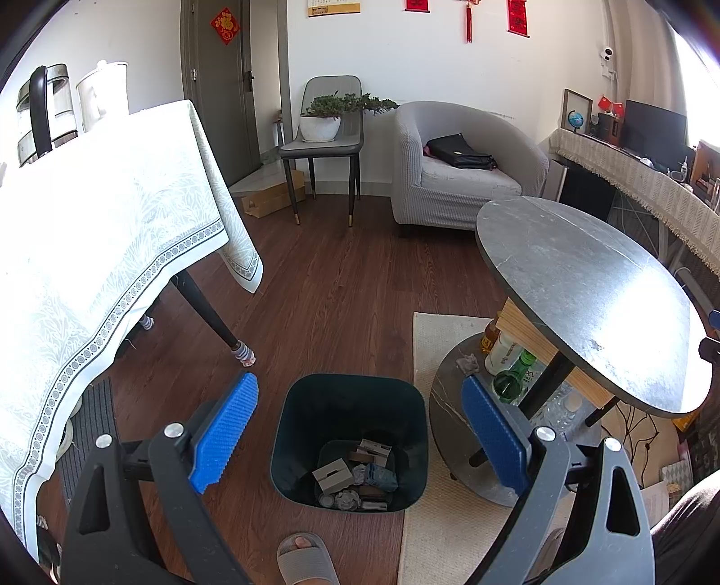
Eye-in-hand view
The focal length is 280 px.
> Is the point at 531,162 farther from the camera than the point at 360,486, or is it the other way around? Reply in plain English.
Probably the point at 531,162.
> Give me the depth of the point at 228,308. Roughly is fine. Reply in plain English.
It's about 982 mm away.
> How much depth separates the point at 305,409 from the point at 315,231? Roughly is fine. Reply in plain English.
929 mm more distance.
> Can you tell how far the point at 167,273 is from the camera? Roughly is fine. Reply in plain English.
383 mm or so.
> Under 400 mm from the camera, the point at 237,249? True or false?
false
